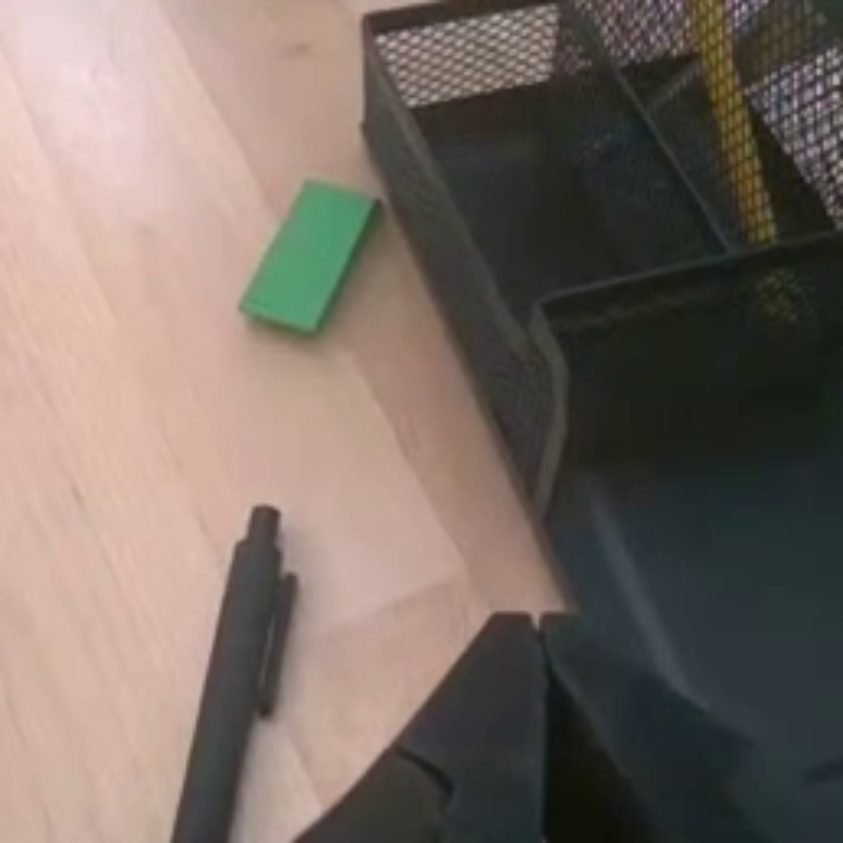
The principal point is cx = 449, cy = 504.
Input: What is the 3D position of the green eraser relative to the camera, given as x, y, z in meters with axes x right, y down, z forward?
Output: (-0.036, -0.053, 0.254)
